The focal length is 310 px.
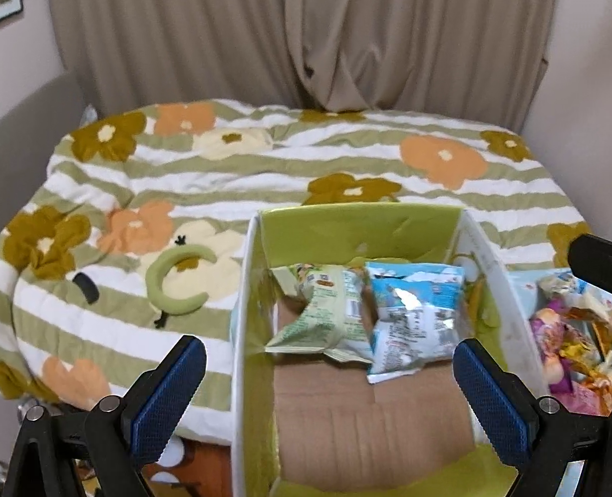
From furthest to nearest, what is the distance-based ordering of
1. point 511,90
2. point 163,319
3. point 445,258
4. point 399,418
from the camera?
point 511,90 > point 163,319 > point 445,258 > point 399,418

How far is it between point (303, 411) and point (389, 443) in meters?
0.096

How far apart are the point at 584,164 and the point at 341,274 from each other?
1.109 meters

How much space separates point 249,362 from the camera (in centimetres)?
22.3

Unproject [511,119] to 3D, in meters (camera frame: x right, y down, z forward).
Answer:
(0.920, -0.599, 1.073)

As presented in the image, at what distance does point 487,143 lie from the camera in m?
0.962

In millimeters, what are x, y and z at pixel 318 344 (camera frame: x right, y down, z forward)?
(11, 93, 288)

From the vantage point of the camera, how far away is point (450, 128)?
3.387 ft

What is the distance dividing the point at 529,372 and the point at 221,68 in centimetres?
120.5

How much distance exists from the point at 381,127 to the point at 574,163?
774 mm

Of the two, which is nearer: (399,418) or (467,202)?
(399,418)

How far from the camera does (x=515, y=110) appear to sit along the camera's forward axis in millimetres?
1036

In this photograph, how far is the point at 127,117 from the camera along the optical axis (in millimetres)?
859

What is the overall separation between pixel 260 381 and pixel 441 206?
0.262 meters

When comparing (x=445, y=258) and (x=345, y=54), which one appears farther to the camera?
(x=345, y=54)

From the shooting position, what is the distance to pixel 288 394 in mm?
292

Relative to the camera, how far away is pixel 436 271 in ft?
1.029

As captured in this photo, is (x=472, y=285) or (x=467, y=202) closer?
(x=472, y=285)

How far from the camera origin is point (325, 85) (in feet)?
3.172

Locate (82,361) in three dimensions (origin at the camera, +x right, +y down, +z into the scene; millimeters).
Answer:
(-473, 229, 483)

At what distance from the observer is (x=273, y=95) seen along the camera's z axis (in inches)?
41.59

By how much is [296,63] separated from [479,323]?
38.73 inches

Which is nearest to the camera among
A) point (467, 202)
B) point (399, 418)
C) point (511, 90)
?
point (399, 418)
